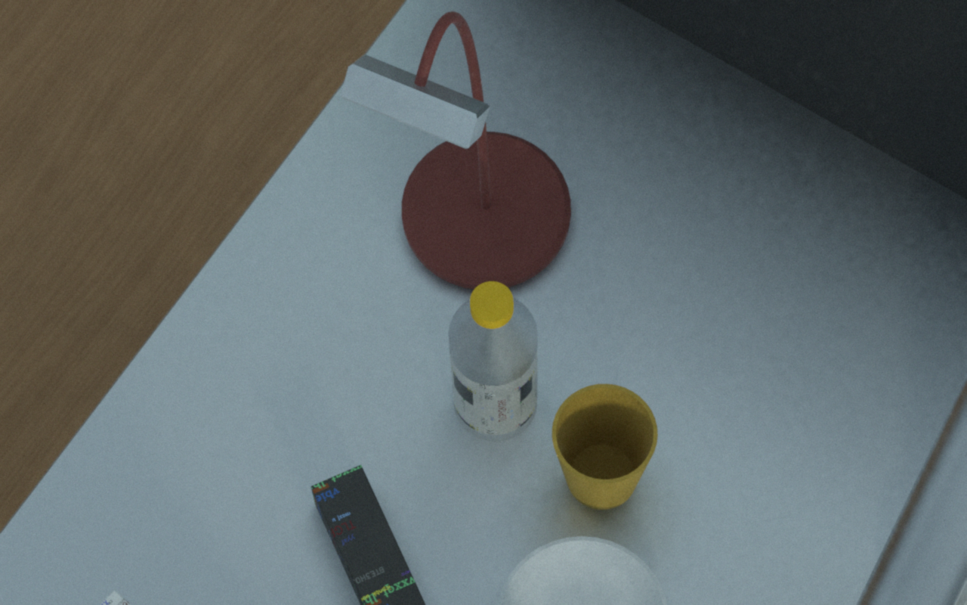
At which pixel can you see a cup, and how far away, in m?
(603, 443), 1.988 m

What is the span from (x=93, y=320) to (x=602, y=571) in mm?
952

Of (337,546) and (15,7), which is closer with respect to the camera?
(337,546)

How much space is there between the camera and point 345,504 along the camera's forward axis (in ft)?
6.35

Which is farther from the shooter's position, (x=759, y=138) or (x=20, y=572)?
(x=759, y=138)

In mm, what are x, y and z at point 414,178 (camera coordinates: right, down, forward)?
(-53, -95, 2061)

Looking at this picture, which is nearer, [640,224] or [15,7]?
[640,224]

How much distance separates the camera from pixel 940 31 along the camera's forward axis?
188.2 cm

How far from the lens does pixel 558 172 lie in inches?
81.26

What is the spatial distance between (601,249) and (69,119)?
95.5 cm

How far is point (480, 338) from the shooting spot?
6.065 feet

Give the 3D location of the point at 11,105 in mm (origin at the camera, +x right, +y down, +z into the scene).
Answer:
(-502, -210, 2843)

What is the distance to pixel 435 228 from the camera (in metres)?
2.04

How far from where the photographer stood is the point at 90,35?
2.87 metres

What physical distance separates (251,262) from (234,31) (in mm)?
862

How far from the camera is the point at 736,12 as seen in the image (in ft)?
6.68

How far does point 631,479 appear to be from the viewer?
189.5cm

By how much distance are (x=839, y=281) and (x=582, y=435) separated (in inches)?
9.51
